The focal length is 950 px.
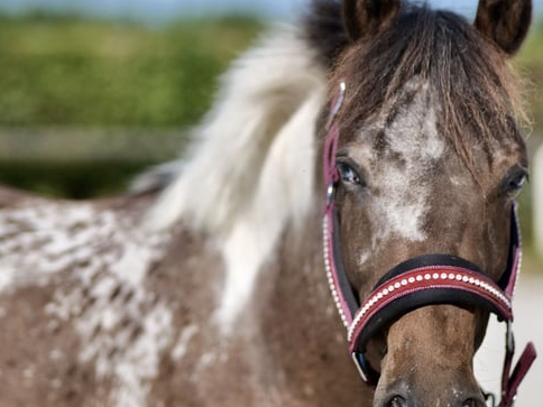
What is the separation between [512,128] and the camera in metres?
2.11

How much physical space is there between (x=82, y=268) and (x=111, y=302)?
178 millimetres

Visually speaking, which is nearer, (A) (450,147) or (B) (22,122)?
(A) (450,147)

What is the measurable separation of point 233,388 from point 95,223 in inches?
32.8

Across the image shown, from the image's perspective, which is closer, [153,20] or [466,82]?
[466,82]

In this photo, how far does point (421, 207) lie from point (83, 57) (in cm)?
1086

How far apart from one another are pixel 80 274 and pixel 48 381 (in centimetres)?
34

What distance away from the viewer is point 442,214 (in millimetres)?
1967

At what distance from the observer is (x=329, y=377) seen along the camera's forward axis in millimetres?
2395

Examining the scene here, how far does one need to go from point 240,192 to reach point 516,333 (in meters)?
6.21

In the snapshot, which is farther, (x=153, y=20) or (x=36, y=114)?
(x=153, y=20)

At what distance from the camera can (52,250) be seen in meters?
2.92

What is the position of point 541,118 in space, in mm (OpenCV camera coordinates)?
(3829, -1209, 13445)

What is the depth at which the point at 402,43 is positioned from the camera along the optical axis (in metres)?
2.17

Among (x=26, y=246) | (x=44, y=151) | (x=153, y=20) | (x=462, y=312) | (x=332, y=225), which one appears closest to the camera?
(x=462, y=312)

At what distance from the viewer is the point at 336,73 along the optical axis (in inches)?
91.6

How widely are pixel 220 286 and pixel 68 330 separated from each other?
1.53 feet

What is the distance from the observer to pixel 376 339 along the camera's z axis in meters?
2.06

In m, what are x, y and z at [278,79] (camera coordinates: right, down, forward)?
(0.02, -0.35, 2.71)

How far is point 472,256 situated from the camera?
6.50 ft

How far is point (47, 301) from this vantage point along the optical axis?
2.78 m

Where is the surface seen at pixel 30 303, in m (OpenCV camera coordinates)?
(-0.71, 0.29, 2.79)

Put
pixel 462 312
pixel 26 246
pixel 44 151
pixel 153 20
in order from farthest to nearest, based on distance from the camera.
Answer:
pixel 153 20 > pixel 44 151 > pixel 26 246 > pixel 462 312
